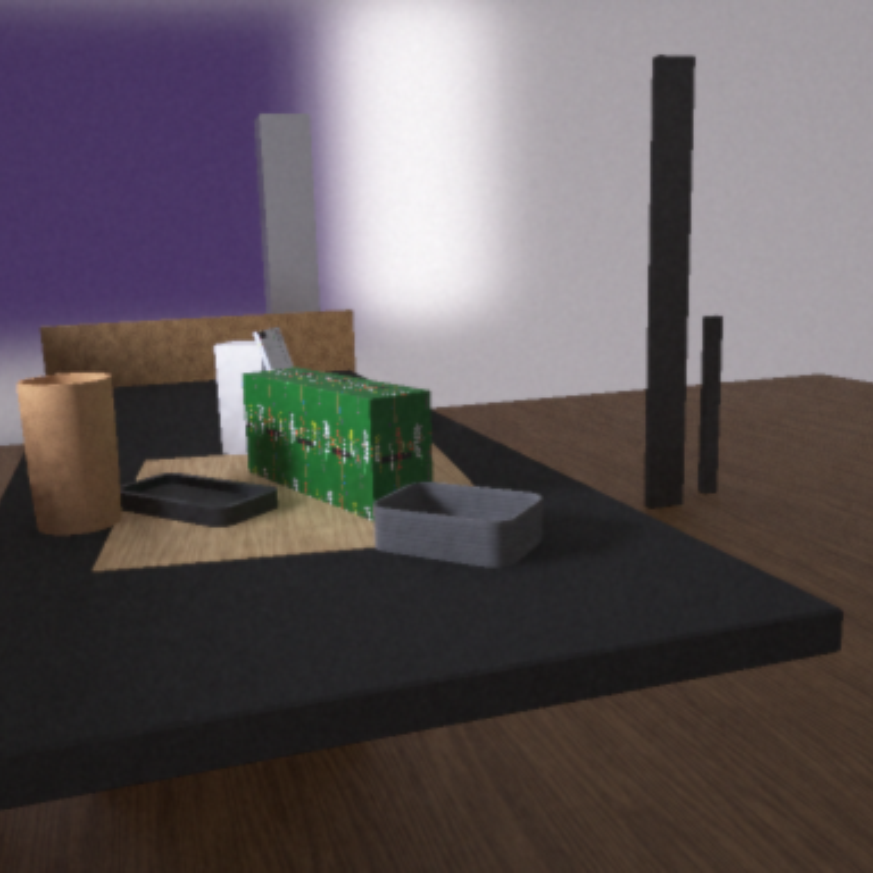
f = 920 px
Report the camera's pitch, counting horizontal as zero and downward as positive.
12 degrees
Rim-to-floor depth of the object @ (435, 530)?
3 cm
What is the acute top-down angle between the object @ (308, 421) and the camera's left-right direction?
53 degrees
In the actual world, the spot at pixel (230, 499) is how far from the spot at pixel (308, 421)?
10 cm
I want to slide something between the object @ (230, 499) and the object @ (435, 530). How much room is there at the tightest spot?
13 cm
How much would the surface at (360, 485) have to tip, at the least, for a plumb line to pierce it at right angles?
90 degrees
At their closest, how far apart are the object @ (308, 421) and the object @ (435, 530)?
2 cm
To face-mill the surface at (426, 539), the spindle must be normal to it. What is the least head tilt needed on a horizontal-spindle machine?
0 degrees
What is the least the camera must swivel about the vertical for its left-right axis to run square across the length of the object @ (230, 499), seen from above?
59 degrees
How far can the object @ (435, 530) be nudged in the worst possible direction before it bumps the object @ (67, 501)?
23 cm
